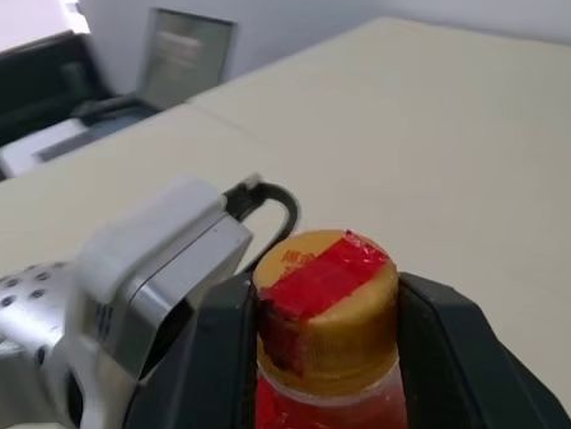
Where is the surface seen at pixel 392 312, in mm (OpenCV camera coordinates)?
(20, 18, 92)

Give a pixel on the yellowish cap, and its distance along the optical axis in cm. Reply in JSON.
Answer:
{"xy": [328, 303], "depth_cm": 8.9}

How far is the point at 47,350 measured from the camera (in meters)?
0.17

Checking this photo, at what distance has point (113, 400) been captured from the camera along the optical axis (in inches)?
6.22

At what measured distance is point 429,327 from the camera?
0.08 m

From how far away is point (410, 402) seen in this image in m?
0.09

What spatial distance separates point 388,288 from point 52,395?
0.15 m

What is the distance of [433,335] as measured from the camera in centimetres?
7.6

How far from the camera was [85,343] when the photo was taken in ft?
0.48

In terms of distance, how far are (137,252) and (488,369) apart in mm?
90

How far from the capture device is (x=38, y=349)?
0.573 feet

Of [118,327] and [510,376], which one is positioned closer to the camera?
[510,376]

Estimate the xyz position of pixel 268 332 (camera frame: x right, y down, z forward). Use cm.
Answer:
(-0.3, 2.2, 9.3)

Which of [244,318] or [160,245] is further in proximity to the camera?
[160,245]

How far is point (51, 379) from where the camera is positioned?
176mm

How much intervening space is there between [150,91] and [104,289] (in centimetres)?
100.1

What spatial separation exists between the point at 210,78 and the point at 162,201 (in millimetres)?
831

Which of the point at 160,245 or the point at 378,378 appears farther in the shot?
the point at 160,245
